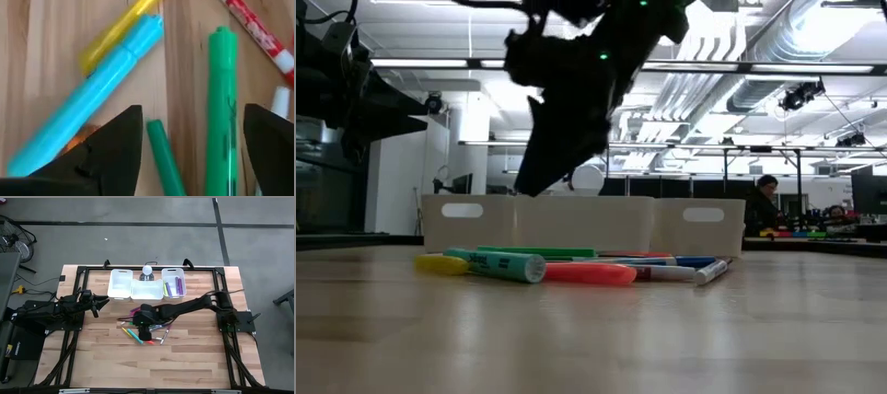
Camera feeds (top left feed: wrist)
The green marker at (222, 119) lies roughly 58 mm from the fingertips.
